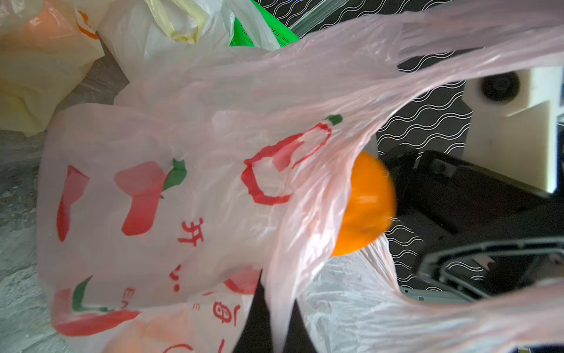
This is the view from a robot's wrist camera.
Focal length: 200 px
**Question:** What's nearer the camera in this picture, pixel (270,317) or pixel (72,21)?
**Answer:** Pixel (270,317).

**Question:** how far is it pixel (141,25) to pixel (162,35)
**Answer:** It comes to 0.9in.

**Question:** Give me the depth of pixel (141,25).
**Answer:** About 7.3in from the camera.

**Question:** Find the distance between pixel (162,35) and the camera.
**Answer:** It's about 7.4in away.

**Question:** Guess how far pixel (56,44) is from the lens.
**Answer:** Looks like 6.7in.

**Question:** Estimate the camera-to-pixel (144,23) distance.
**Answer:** The depth is 7.3in.

